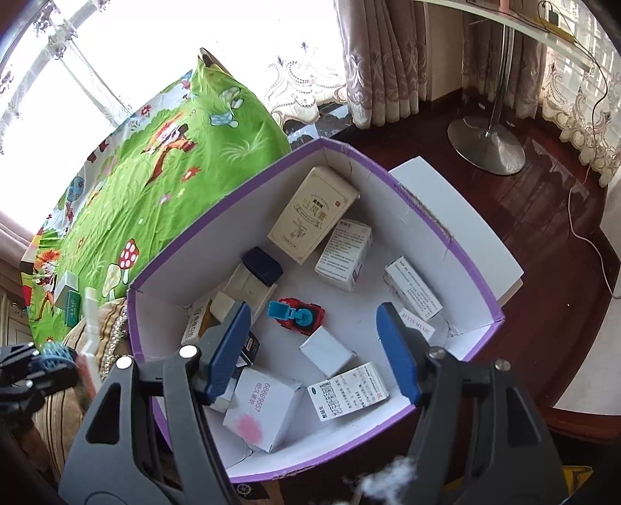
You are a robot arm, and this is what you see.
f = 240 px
Operator: Please give distance of the surface at <237, 242> from the surface at <377, 198>. Use cm. Leave out the unit.
Robot: 17.3
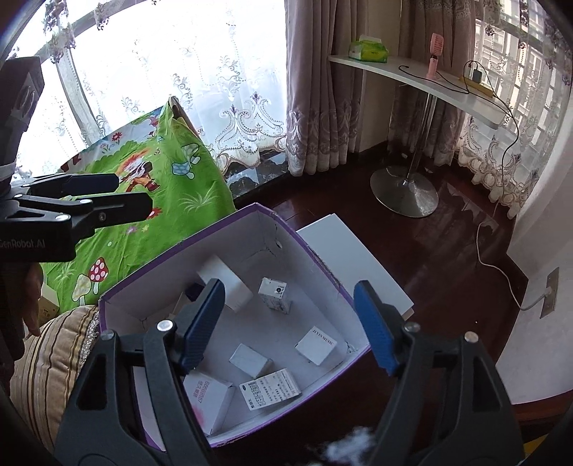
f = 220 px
Operator: Please give distance of the surface at <412, 135> from the surface at <165, 314>. Use cm. Leave out the unit.
Robot: 153.4
